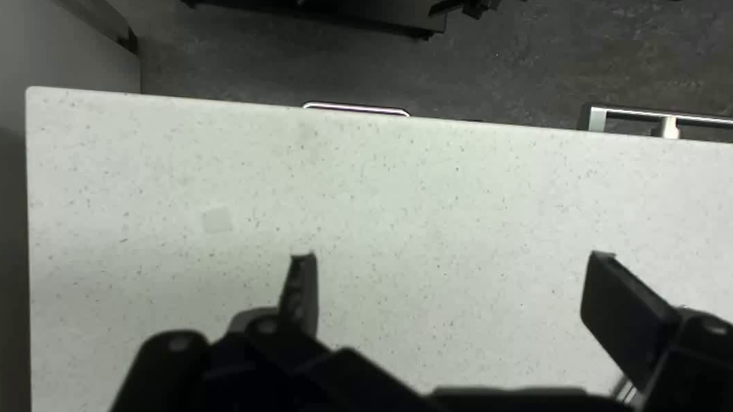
Q: Compared with point (600, 51), is point (153, 137) closer to the camera?
A: Yes.
Q: Point (516, 104) nearer to the lens than point (312, 372)?
A: No.
Q: Determine the distance from point (291, 170) to point (297, 82). No need to be exact. Spell it out.
A: Three feet.
Q: Under 2 feet from the camera, point (291, 170)?
A: Yes.
Q: depth of point (536, 32)
No need to be exact. Spell it out.
A: Four feet.
